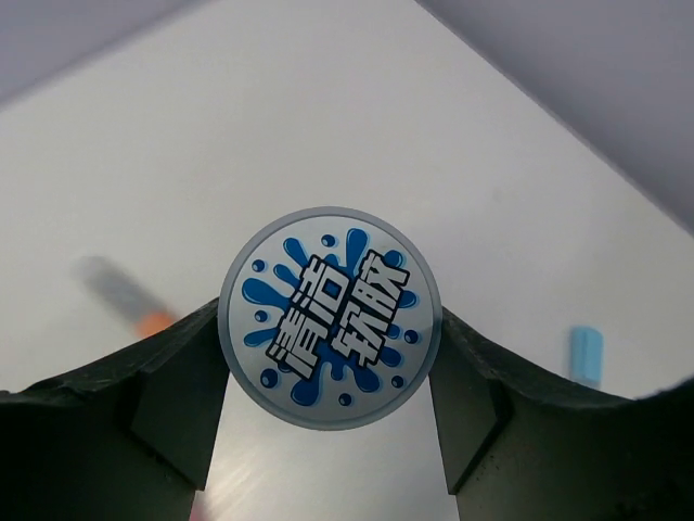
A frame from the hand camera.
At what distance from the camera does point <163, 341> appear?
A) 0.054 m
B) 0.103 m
B) 0.103 m
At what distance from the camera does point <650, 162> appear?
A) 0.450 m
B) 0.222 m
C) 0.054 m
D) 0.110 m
A) 0.450 m
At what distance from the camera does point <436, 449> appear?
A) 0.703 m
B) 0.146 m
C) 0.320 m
C) 0.320 m
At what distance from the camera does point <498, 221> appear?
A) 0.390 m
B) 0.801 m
A) 0.390 m
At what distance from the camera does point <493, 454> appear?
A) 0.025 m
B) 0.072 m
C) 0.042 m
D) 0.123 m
B) 0.072 m
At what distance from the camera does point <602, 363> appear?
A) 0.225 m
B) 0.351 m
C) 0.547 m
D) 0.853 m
B) 0.351 m
